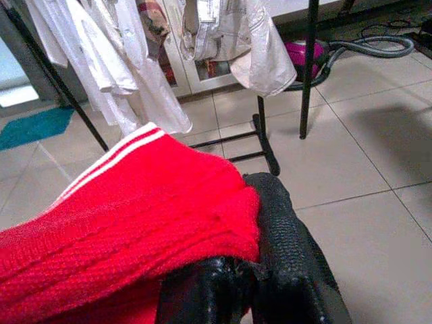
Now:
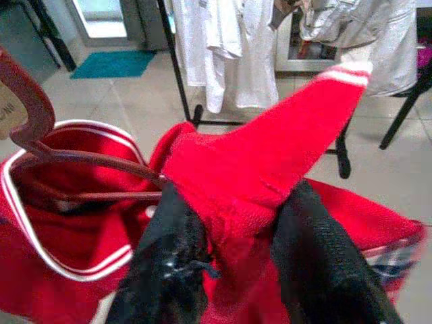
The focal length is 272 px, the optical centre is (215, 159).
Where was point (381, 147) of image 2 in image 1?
[301, 138]
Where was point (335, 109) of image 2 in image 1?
moved
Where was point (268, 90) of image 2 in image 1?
[176, 115]
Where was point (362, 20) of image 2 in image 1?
[231, 33]
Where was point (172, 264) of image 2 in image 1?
out of view
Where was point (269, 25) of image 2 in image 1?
[148, 56]
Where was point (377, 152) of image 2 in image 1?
[300, 143]
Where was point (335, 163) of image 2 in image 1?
[265, 164]
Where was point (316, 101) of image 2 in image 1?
moved
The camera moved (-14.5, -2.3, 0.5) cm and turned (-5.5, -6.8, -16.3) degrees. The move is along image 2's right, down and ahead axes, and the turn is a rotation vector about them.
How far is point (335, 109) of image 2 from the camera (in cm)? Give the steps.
Match in image 1: it moved, so can't triangulate
Estimated depth ≈ 6.2 cm
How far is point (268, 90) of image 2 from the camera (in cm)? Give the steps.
Match in image 1: (176, 115)
Lens distortion: small
With the camera's turn undone = (176, 115) rotated by (5.5, 6.8, 16.3) degrees = (225, 84)
Shift in x = 225 - 268 = -43 px
Pixels from centre = 225 - 215 = 10 px
Depth = (focal length · move right - pixels from centre · move ahead) / shift = (272 · (-14.5) - 10 · 0.5) / (-43) = (-3944 - 5) / (-43) = -3949 / (-43) = 91.8 cm
